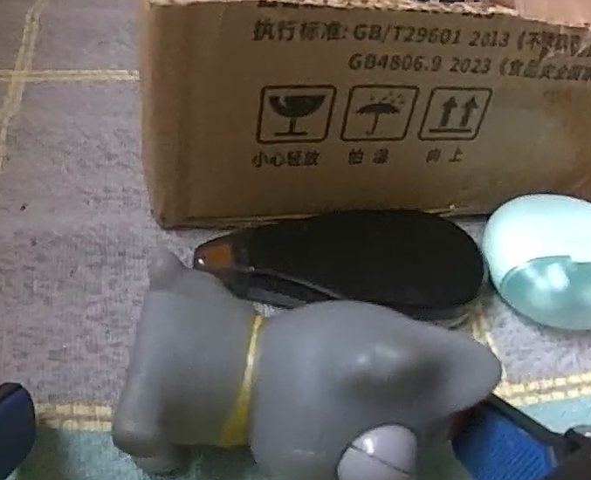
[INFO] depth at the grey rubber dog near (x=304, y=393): 109 mm
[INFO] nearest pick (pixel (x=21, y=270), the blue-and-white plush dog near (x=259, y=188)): no blue-and-white plush dog in view
